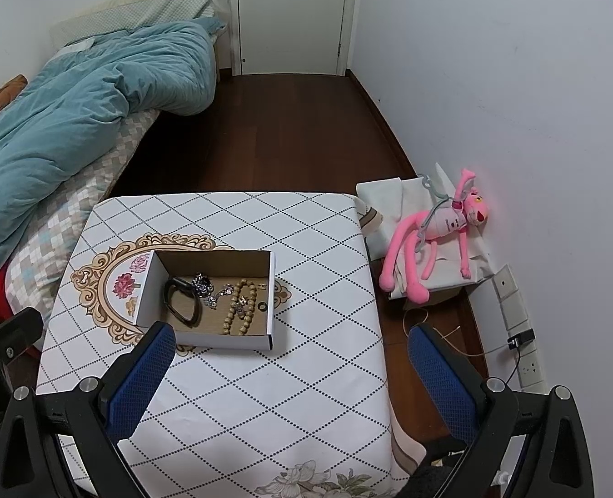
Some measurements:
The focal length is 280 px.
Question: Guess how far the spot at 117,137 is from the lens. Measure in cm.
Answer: 60.2

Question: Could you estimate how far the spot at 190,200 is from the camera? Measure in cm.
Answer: 50.9

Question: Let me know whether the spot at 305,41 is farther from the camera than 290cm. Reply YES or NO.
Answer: NO

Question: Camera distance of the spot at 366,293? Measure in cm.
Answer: 42.6

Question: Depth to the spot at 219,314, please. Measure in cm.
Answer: 38.6

